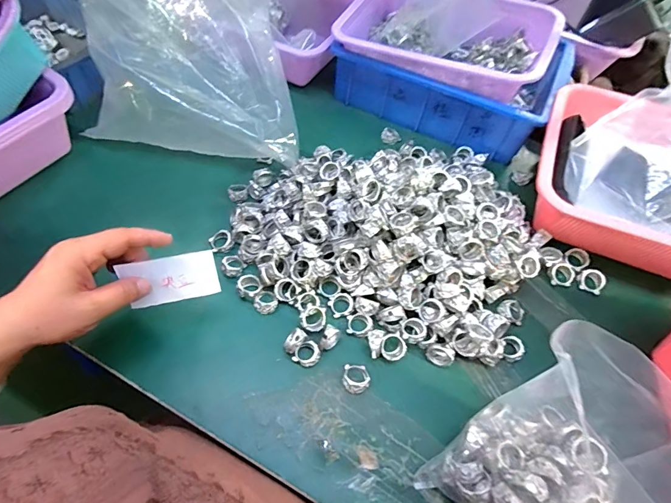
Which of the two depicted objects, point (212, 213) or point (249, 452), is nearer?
point (249, 452)

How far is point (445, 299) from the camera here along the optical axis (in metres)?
0.38

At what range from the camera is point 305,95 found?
0.61 metres

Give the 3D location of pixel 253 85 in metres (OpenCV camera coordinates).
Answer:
(-0.097, -0.194, 0.447)

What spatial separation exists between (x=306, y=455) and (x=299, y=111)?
50.7 cm

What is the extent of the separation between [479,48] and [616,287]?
0.33 meters

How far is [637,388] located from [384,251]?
0.20 m

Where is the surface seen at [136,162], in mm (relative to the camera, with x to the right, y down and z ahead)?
(-255, -114, 476)

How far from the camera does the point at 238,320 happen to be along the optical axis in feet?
1.27

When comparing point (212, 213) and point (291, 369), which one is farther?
point (212, 213)

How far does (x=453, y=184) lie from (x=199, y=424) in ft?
1.11

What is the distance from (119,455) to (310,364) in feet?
0.61

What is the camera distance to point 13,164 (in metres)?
0.40

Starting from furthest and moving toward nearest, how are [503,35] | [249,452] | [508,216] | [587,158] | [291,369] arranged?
[503,35], [587,158], [508,216], [291,369], [249,452]

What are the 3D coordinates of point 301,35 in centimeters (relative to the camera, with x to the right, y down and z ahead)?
(-5.3, -33.0, 59.0)

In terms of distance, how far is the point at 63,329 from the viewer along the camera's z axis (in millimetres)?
266

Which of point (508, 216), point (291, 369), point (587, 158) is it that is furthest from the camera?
point (587, 158)

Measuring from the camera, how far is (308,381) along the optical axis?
0.36 meters

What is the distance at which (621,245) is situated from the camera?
0.45m

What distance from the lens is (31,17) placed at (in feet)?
1.89

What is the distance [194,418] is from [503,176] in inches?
18.69

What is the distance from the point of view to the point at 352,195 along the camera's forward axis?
0.42 m
